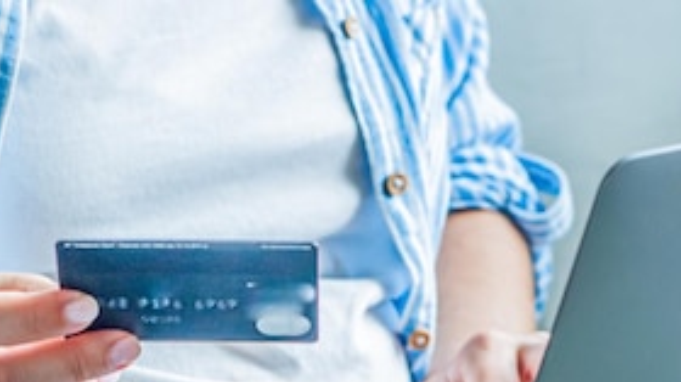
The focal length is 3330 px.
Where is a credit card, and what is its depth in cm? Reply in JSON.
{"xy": [195, 288], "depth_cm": 109.7}
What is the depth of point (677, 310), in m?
1.010
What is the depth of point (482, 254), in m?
1.542
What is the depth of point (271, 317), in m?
1.107
